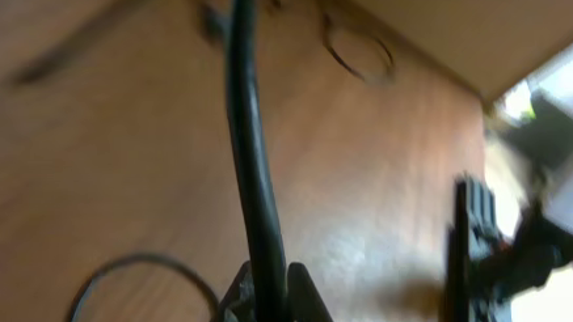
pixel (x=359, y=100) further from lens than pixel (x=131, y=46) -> Yes.
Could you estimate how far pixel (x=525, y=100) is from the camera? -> It's roughly 235.4 cm from the lens.
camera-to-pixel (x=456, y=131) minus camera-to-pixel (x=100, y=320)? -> Depth difference is 46.1 cm.
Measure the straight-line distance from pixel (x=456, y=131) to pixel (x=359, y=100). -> Best guess: 22.9 cm.
